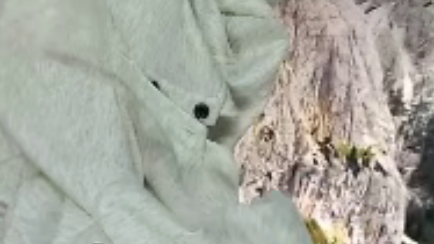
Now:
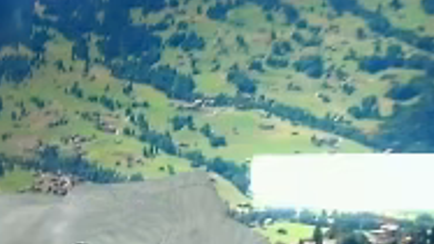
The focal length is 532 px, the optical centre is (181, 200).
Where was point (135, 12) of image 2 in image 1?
out of view
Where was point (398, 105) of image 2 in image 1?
out of view
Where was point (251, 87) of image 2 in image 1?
out of view
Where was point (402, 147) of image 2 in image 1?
out of view
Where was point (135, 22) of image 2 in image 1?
out of view
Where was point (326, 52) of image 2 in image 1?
out of view
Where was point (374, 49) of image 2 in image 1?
out of view
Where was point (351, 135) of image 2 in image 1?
out of view
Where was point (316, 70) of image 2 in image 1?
out of view
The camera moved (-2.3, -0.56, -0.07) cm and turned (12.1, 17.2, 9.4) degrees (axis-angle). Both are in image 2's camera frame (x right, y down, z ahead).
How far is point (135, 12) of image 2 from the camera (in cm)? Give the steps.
Same point in image 1: out of view, so can't triangulate
Depth ≈ 56.7 cm
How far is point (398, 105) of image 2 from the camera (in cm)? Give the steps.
Same point in image 1: out of view, so can't triangulate
Depth ≈ 47.7 cm
